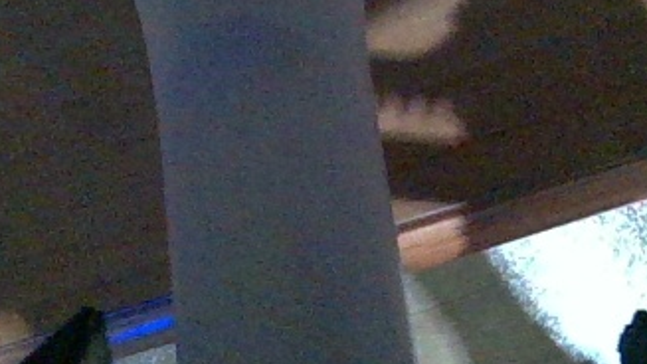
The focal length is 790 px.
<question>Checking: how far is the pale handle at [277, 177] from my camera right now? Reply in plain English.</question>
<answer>Roughly 8.5 centimetres.</answer>
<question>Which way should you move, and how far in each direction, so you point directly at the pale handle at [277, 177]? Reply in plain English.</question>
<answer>Translate 1.0 centimetres to the left and 2.6 centimetres up.</answer>
